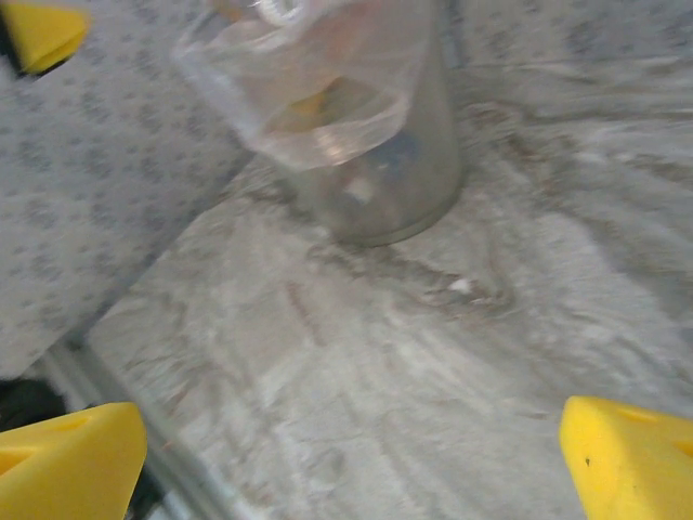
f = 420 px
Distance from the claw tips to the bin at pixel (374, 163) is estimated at 355 mm.
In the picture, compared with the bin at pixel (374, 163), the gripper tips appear lower.
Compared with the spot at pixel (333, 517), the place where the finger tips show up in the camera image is higher.
